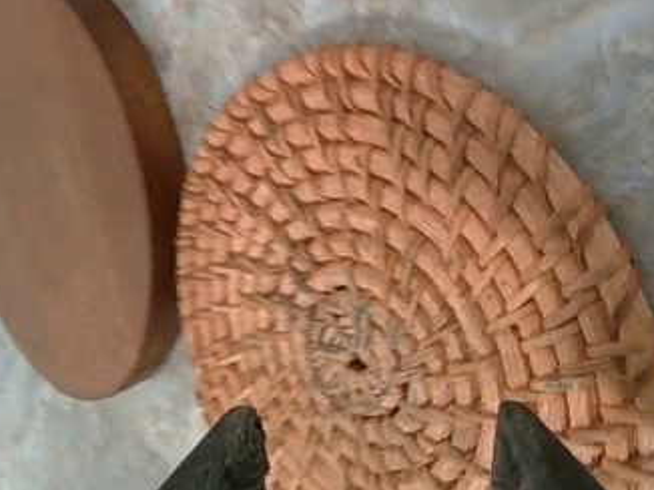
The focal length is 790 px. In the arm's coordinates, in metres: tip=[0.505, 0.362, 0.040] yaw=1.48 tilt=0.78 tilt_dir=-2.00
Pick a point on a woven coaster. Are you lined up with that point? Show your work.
Woven coaster: at (394, 280)
Where the gripper would land if it went straight down: (498, 370)
Gap right in the picture ≈ -0.021 m
Gap up in the picture ≈ 0.008 m
Picture right, in the arm's axes = (cos(yaw), sin(yaw)) = (cos(1.48), sin(1.48)) = (0.091, 0.996)
Picture up, in the arm's axes = (-sin(yaw), cos(yaw)) = (-0.996, 0.091)
Move = gap right × picture right + gap up × picture up = -0.021 × (0.091, 0.996) + 0.008 × (-0.996, 0.091) = (-0.010, -0.020) m
Target = tip + move = (0.505, 0.362) + (-0.010, -0.020) = (0.495, 0.342) m
Length of the move = √((-0.010)² + (-0.020)²) = 0.022 m
Lined up (within 0.02 m)? 0.022 ≥ 0.02, so no
